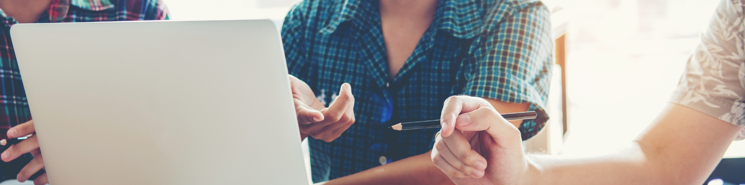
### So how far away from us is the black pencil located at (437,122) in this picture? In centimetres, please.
Approximately 44.8 cm

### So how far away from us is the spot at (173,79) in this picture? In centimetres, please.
Approximately 37.9 cm

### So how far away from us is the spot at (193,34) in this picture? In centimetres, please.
Approximately 36.8 cm

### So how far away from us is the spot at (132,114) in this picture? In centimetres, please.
Approximately 39.3 cm

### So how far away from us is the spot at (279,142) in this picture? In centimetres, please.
Approximately 39.0 cm

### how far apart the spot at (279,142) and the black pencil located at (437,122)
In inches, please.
Approximately 7.1 in

